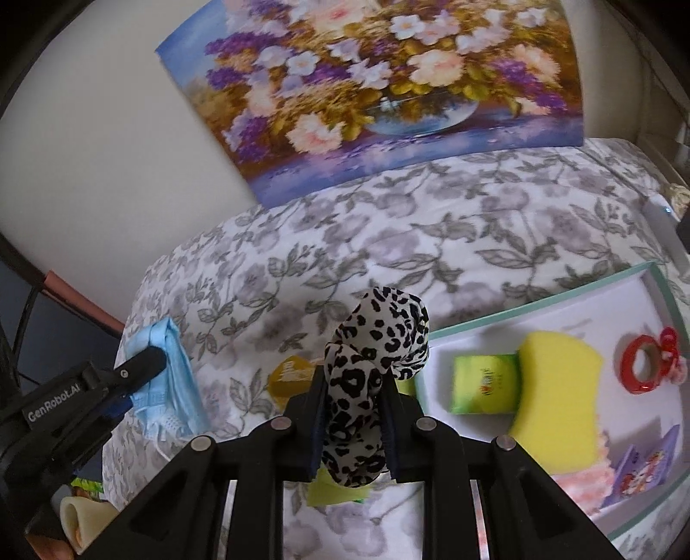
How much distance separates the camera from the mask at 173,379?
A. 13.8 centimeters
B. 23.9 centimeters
A.
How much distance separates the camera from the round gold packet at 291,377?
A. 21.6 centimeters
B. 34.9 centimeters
A.
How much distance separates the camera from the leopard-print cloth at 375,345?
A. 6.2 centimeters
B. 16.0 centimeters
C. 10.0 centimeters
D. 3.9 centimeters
C.
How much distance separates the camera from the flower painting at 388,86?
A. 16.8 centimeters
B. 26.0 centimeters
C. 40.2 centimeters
B.
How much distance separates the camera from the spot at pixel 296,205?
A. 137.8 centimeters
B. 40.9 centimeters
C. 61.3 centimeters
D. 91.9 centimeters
B.
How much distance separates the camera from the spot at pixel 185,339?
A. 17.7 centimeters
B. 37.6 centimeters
B.
